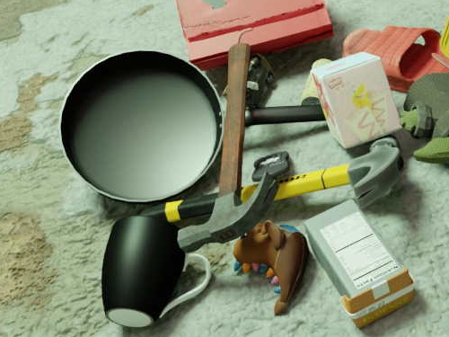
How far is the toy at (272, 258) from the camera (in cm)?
90.0
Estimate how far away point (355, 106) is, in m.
0.985
